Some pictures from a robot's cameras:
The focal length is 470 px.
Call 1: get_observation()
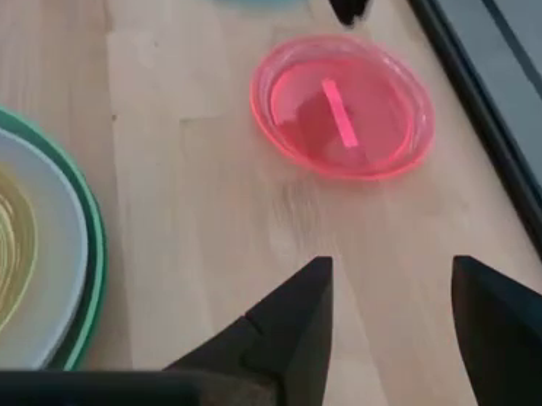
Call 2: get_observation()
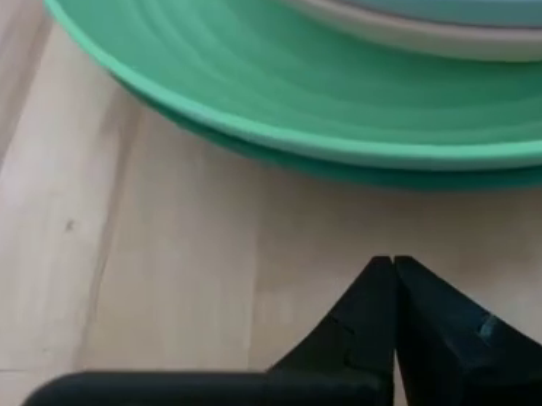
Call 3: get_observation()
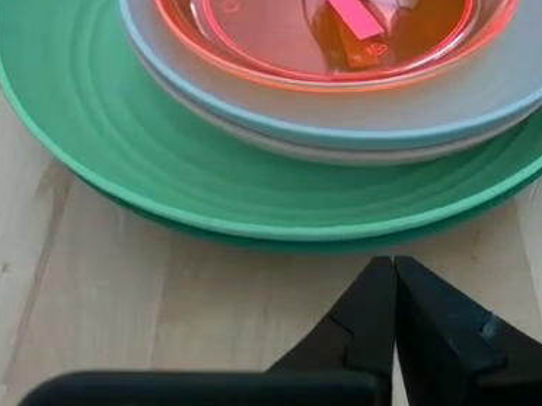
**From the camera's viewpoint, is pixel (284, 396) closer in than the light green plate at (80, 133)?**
yes

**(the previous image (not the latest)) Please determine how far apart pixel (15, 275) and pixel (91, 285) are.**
0.026 m

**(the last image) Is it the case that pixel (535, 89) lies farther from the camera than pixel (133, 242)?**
no

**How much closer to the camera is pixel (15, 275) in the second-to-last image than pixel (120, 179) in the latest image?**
0.029 m

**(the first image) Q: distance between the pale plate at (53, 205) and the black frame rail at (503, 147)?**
0.335 m

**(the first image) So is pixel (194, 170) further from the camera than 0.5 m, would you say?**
no

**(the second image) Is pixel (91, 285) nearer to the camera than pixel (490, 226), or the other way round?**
pixel (490, 226)

